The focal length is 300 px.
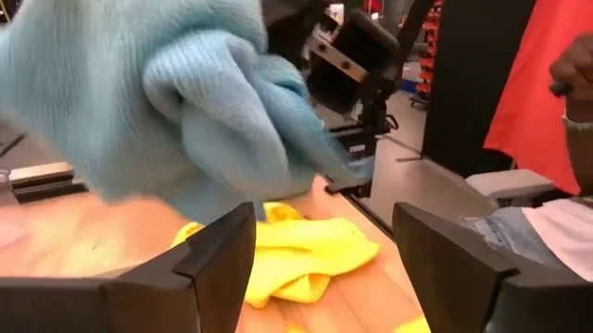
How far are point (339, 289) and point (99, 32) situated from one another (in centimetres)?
32.7

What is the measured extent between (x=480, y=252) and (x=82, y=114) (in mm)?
137

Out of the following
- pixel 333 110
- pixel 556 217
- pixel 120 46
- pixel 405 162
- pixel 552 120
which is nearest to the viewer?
pixel 120 46

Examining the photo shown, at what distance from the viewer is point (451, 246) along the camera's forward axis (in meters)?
0.07

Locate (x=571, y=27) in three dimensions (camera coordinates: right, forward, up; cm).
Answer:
(111.1, 121.7, 58.2)

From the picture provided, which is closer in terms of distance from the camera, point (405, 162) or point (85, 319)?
point (85, 319)

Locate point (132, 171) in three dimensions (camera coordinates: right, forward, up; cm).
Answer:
(-6.7, 12.0, -0.1)

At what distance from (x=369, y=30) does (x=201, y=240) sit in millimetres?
162

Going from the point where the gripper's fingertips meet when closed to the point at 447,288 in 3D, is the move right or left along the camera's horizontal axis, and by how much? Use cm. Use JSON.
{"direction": "right", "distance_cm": 2.7}

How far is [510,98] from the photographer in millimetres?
1559

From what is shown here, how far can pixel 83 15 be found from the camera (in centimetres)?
10.4

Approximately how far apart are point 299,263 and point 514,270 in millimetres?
304

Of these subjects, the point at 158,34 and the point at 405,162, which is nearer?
the point at 158,34

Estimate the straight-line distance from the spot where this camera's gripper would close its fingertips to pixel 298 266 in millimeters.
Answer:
250

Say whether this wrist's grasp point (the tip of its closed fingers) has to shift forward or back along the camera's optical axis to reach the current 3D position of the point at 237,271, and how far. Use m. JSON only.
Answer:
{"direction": "back", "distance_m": 0.027}

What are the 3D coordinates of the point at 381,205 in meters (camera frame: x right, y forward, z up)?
(0.519, 1.900, -0.229)

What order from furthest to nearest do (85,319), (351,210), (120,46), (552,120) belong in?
(552,120) → (351,210) → (120,46) → (85,319)

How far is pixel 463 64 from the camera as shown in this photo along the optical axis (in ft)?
6.26

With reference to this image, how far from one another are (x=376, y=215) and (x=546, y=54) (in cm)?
143.3

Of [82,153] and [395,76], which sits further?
[395,76]

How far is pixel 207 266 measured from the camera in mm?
64

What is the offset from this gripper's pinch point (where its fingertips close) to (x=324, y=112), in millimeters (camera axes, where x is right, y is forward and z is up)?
(8, 104, 60)

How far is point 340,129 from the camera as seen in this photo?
798 millimetres

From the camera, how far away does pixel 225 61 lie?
0.10 metres

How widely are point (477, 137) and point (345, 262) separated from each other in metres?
1.95

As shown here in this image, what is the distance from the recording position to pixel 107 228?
46.3 cm

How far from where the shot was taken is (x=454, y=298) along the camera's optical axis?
0.237 ft
